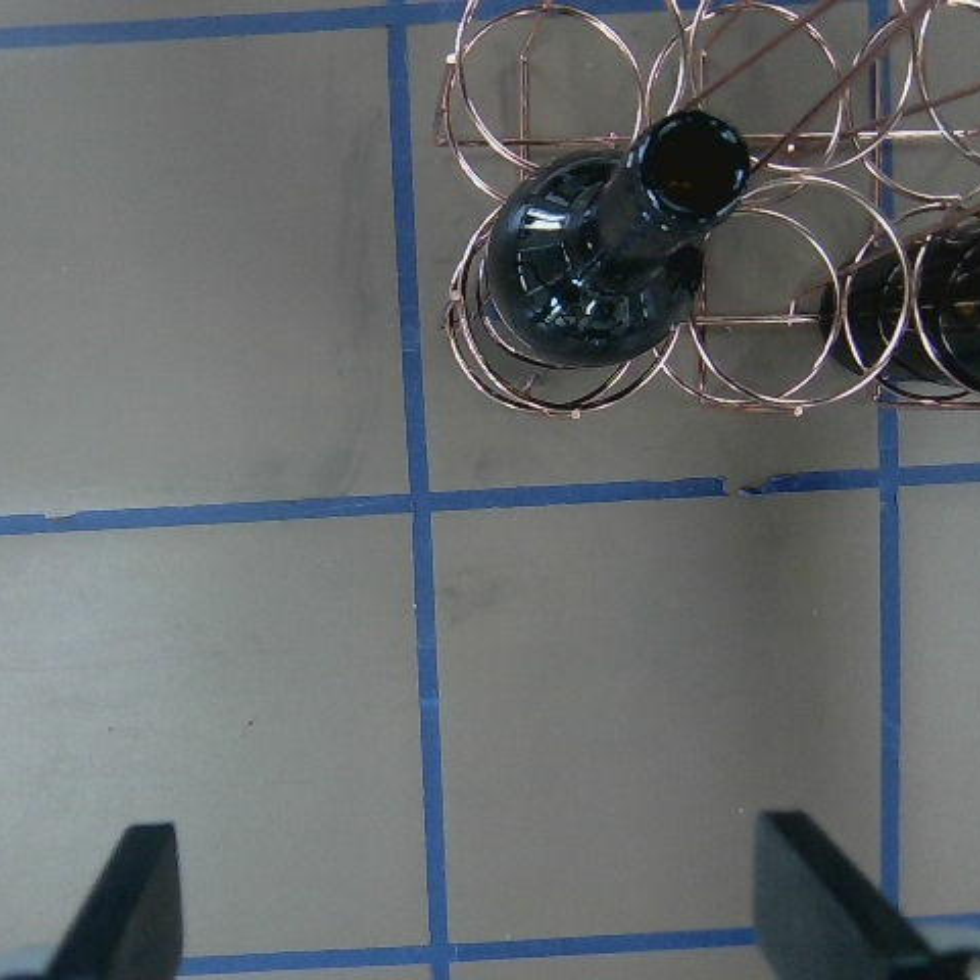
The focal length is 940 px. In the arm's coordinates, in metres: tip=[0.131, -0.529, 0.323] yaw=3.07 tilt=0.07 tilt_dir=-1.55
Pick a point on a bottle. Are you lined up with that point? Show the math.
Bottle: at (593, 254)
Going straight down, the gripper lands at: (421, 591)
Error right in the picture ≈ 0.047 m
Error up in the picture ≈ 0.125 m
Picture right, in the arm's axes = (cos(yaw), sin(yaw)) = (cos(3.07), sin(3.07)) = (-0.997, 0.072)
Picture up, in the arm's axes = (-sin(yaw), cos(yaw)) = (-0.072, -0.997)
Move = error right × picture right + error up × picture up = 0.047 × (-0.997, 0.072) + 0.125 × (-0.072, -0.997) = (-0.056, -0.121) m
Goal = tip + move = (0.131, -0.529) + (-0.056, -0.121) = (0.075, -0.650) m
Length of the move = √((-0.056)² + (-0.121)²) = 0.133 m
Lined up (within 0.02 m)? 0.133 ≥ 0.02, so no
